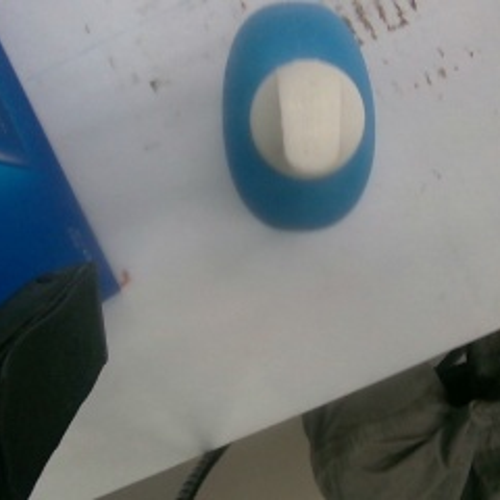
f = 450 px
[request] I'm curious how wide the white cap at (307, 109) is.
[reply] 3.2 centimetres
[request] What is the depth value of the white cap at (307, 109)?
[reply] 12.0 centimetres
